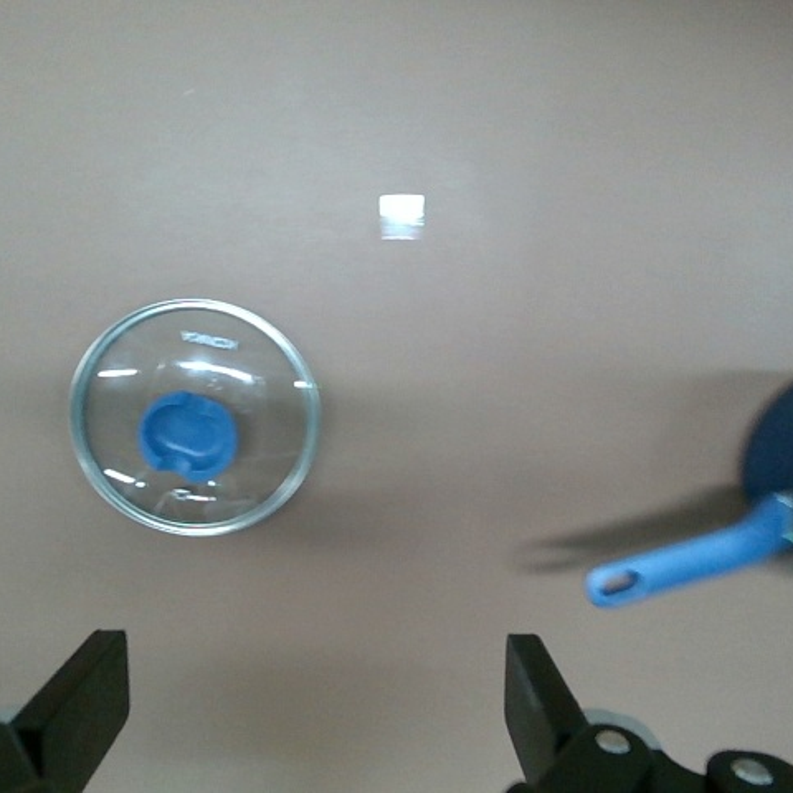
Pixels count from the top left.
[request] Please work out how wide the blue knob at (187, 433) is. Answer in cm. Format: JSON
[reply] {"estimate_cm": 6.1}
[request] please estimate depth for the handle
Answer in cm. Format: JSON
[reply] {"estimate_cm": 43.4}
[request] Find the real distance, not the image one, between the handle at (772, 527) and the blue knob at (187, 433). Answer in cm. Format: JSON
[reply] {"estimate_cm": 39.8}
